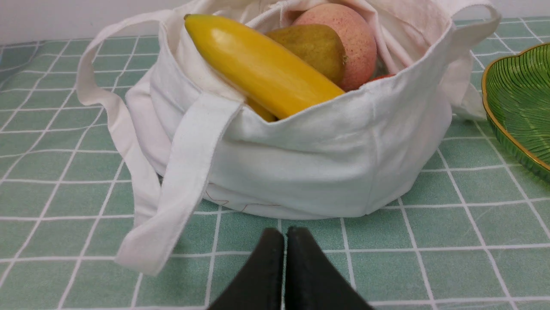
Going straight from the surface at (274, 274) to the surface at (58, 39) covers fifty-eight centimetres.
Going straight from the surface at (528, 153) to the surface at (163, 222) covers twenty-six centimetres.
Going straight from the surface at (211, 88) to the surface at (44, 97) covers thirty-one centimetres.
